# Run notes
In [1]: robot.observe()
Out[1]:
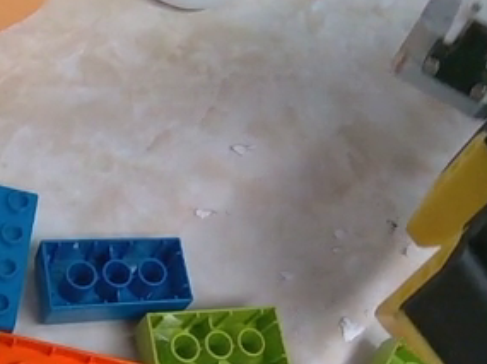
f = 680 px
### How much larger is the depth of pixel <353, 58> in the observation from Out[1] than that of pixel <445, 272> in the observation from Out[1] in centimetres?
23.0 cm

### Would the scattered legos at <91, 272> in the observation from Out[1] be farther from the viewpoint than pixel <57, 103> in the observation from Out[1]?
nope

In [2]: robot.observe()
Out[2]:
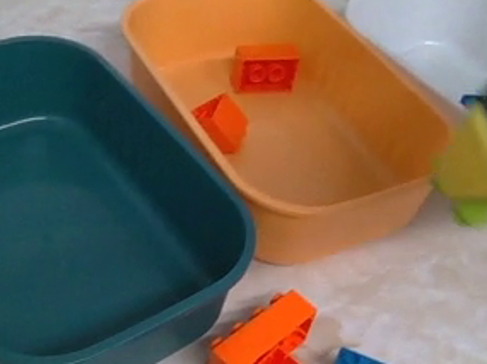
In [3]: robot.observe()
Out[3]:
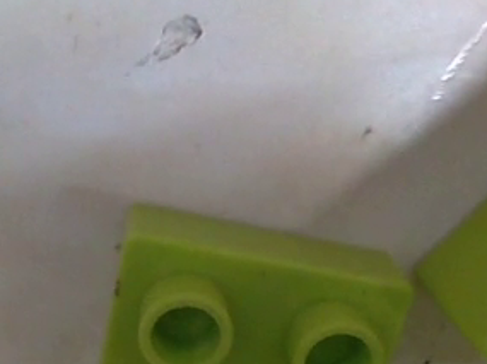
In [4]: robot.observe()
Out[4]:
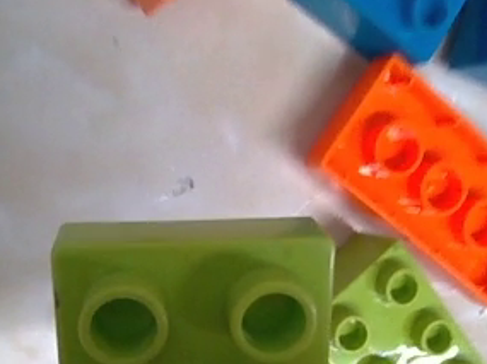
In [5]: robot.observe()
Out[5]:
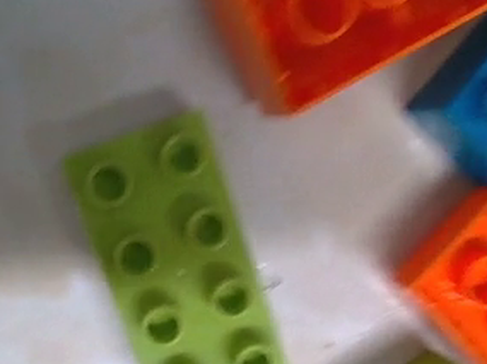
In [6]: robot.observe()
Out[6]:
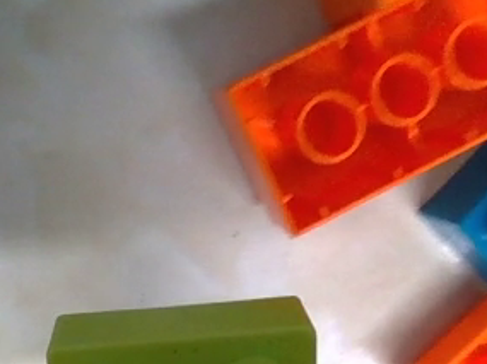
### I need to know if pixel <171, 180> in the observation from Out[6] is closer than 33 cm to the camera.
yep

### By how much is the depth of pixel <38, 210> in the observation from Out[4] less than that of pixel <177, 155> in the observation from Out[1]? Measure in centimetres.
21.2 cm

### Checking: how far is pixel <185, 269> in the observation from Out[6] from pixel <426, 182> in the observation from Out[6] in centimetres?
5.9 cm

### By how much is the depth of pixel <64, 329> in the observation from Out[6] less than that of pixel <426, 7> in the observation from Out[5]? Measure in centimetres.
6.5 cm

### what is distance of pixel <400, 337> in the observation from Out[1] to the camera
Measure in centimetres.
27.1 cm

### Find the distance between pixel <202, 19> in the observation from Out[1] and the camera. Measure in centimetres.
42.7 cm

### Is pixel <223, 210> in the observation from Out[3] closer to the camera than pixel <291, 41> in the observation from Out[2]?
yep

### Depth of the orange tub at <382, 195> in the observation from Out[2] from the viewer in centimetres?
39.4 cm

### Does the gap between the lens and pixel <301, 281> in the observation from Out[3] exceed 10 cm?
nope

